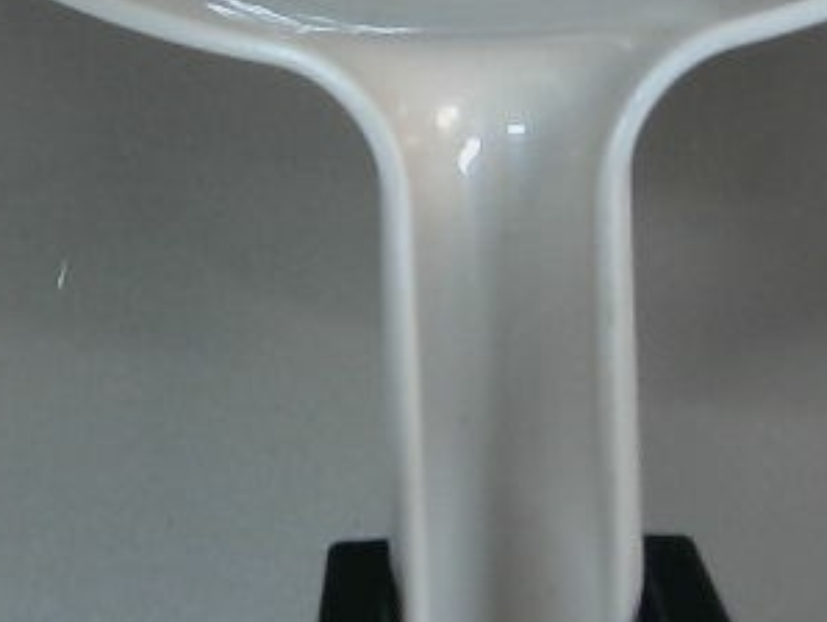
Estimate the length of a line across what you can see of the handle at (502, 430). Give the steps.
Actual span ≈ 2.7 cm
Edge pixels: (395, 430), (634, 430)
Span in pixels = 634 − 395 = 239 px
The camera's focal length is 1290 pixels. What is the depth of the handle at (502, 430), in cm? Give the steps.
Distance from the camera = focal length × actual span ÷ span in pixels = 1290 × 2.7 ÷ 239 = 14.6 cm
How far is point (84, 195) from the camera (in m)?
0.231
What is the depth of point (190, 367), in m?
0.231
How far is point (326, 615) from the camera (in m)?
0.139
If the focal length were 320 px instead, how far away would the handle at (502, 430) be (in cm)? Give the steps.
Distance from the camera = focal length × actual span ÷ span in pixels = 320 × 2.7 ÷ 239 = 3.6 cm
